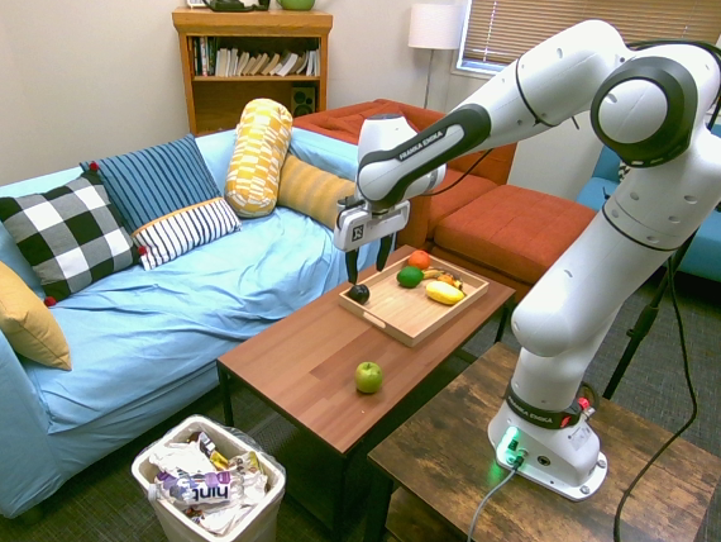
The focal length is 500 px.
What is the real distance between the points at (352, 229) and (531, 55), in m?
0.44
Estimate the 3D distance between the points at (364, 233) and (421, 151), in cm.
27.5
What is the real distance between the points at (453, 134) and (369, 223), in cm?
31.6
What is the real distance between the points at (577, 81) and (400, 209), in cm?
47.2
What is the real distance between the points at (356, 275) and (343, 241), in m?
0.11
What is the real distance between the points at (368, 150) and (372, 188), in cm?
12.6
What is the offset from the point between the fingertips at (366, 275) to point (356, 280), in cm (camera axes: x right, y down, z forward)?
-2.6, 1.3, -3.8
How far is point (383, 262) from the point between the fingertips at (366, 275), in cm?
5.0
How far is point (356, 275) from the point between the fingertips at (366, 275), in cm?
5.3
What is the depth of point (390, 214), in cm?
107.6
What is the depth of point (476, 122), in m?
0.73
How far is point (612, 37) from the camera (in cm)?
63.4
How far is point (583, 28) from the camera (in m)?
0.64
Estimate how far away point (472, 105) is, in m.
0.73
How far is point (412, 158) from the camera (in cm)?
80.6
